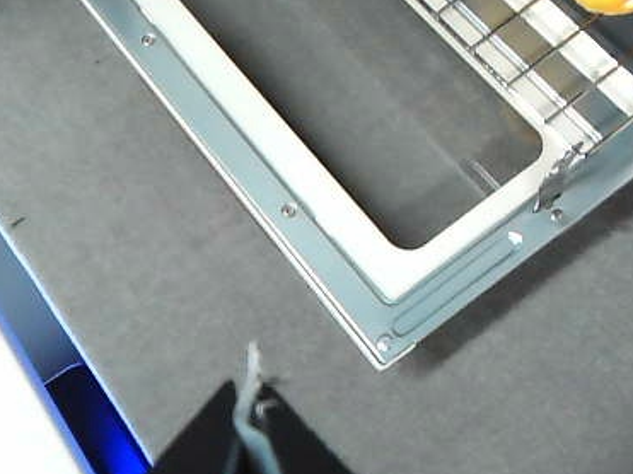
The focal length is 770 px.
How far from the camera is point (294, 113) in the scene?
1.389 ft

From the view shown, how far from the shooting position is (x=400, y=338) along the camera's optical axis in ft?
1.116

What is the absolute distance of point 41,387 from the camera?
0.379 m

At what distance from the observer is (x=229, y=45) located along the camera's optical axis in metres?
0.439

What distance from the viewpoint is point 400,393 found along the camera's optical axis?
1.229 ft

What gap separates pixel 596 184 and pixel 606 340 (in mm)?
75

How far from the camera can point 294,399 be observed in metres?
0.376

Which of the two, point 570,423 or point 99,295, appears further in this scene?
point 99,295

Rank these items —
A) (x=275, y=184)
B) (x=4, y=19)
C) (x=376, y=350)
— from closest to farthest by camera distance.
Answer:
(x=376, y=350) → (x=275, y=184) → (x=4, y=19)

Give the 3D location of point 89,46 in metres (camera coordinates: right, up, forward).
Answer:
(-0.132, 0.111, 0.441)

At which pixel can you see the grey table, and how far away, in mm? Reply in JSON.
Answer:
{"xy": [116, 203], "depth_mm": 410}

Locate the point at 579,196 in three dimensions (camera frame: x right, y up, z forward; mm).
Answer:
(118, 18, 360)

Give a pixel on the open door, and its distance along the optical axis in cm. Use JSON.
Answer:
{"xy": [354, 116], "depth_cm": 42.2}

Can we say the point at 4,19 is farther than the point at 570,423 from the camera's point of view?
Yes

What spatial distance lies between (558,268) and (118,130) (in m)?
0.243

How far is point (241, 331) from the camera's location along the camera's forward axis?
0.387 metres

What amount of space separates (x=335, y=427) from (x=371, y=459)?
2.2 cm

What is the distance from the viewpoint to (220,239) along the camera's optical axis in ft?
1.320

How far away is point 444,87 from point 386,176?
2.37 inches
